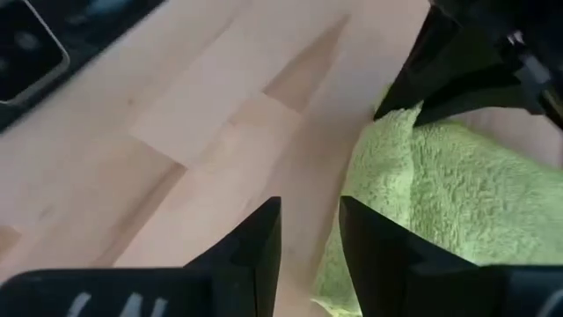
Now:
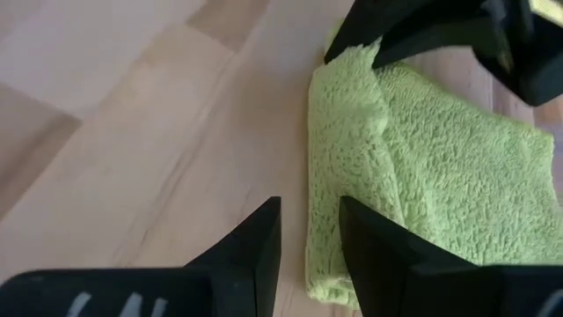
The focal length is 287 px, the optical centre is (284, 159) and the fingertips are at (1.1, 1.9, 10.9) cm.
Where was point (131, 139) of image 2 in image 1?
[219, 183]
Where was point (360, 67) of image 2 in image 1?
[394, 127]
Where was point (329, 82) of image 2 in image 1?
[367, 138]
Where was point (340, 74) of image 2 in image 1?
[376, 133]
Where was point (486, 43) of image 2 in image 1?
[526, 106]
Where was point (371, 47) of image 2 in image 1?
[412, 110]
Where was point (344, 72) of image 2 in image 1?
[379, 131]
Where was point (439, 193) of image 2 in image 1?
[483, 246]
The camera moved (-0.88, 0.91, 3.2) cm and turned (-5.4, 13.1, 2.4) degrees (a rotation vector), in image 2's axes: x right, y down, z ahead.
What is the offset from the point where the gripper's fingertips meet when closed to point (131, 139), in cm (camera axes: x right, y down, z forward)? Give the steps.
Same point in image 1: (219, 183)
Lens distortion: small
Without the rotation = (219, 183) rotated by (5.4, -13.1, -2.4) degrees = (146, 161)
Parallax in y = 161 - 139 = 22 px
Pixels from centre = 161 - 159 = 2 px
Depth = (focal length × move down - pixels from centre × move ahead) / parallax = (287 × 0.91 - 2 × 3.2) / 22 = (261.17 - 6.4) / 22 = 254.77 / 22 = 11.6 cm
Right of the camera = (x - centre x) × depth / focal length = (131 - 284) × 11.6 / 287 = -6.2 cm
Down from the camera = (y - centre y) × depth / focal length = (139 - 159) × 11.6 / 287 = -0.8 cm
Offset = (right, down, depth) - fingertips = (-6.2, -0.8, 11.6) - (1.1, 1.9, 10.9) = (-7.3, -2.7, 0.7) cm
Between the fingers? no
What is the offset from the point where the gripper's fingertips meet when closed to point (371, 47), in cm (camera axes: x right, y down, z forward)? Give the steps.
Same point in image 1: (412, 110)
Lens distortion: small
Without the rotation = (412, 110) rotated by (5.4, -13.1, -2.4) degrees = (339, 82)
Parallax in y = 82 - 47 = 35 px
Pixels from centre = 82 - 159 = -77 px
Depth = (focal length × move down - pixels from centre × move ahead) / parallax = (287 × 0.91 - (-77) × 3.2) / 35 = (261.17 - (-246.4)) / 35 = 507.57 / 35 = 14.5 cm
Right of the camera = (x - centre x) × depth / focal length = (371 - 284) × 14.5 / 287 = 4.4 cm
Down from the camera = (y - centre y) × depth / focal length = (47 - 159) × 14.5 / 287 = -5.7 cm
Offset = (right, down, depth) - fingertips = (4.4, -5.7, 14.5) - (1.1, 1.9, 10.9) = (3.3, -7.6, 3.6) cm
Between the fingers? no
